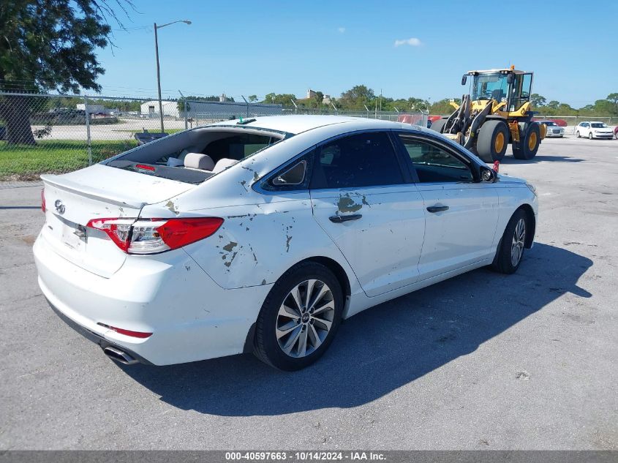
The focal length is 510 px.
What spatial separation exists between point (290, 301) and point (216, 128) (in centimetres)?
173

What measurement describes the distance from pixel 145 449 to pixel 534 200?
187 inches

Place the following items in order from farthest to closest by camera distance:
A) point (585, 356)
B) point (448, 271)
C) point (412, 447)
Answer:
point (448, 271) > point (585, 356) > point (412, 447)

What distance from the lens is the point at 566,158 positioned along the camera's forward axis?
70.9ft

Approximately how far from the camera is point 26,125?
1778 centimetres

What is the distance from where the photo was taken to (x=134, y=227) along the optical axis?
2742mm

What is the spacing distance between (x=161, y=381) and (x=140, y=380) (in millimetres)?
139

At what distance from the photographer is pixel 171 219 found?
9.00 feet

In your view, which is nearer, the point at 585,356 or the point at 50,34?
the point at 585,356

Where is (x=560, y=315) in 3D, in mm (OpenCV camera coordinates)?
(2251, 753, 4547)

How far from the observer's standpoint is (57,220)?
3.36 meters

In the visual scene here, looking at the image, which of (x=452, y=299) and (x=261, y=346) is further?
(x=452, y=299)

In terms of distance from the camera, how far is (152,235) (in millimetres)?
2730

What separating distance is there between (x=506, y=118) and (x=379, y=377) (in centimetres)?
1776

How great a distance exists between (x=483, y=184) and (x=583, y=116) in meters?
63.6

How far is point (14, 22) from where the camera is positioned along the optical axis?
1658 cm

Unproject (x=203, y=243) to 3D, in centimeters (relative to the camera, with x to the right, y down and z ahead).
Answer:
(-58, 7, 281)

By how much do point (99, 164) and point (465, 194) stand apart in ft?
10.2

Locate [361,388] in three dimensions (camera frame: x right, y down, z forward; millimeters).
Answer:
(340, 1015, 3279)

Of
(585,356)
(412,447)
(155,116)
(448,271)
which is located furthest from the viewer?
(155,116)

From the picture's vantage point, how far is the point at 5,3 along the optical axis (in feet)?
51.4

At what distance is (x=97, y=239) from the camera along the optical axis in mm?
2934

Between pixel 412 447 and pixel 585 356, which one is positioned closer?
pixel 412 447
